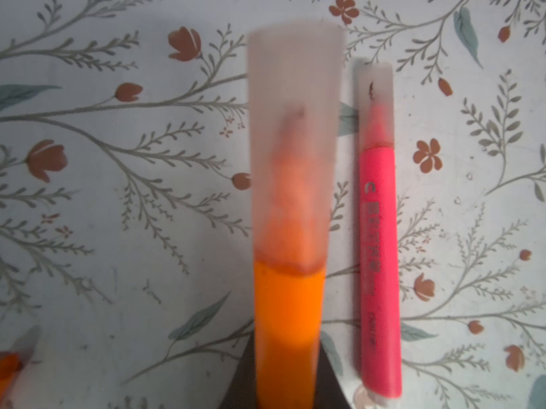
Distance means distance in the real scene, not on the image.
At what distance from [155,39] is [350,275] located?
13.5 cm

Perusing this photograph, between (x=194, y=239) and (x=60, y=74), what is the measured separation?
0.287ft

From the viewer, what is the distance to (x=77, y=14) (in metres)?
0.106

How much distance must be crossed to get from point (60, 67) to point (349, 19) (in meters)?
0.135

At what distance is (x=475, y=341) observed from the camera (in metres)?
0.105

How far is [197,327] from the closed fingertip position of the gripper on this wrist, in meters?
0.035

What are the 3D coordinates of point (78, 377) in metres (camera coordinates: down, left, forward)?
(0.063, 0.075, 0.093)

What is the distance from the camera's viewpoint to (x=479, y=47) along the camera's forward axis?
4.72 inches

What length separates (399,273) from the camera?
4.16 inches

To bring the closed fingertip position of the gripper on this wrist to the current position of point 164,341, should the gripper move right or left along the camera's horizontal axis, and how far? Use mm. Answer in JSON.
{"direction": "left", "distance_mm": 48}

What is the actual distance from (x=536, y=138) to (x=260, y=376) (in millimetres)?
174

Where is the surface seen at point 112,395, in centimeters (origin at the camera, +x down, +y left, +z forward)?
(7.0, 6.3, 9.3)

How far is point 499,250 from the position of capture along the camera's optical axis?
110mm

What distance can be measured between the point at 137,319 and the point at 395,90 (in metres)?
0.154

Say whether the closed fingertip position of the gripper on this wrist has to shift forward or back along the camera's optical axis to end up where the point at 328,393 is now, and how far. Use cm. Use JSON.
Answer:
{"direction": "back", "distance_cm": 3.4}

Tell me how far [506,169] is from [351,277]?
0.099m

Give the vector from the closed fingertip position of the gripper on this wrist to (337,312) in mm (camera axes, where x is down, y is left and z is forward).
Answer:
(-5, -26, 8)

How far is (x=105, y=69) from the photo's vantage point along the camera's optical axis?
10.4 centimetres

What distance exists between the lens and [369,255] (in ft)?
0.317

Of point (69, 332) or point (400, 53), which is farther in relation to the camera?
point (400, 53)

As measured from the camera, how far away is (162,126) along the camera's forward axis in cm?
10.4

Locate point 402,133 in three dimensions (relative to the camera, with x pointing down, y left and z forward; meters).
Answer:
(-0.033, -0.065, 0.112)

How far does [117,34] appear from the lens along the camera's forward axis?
0.106 metres
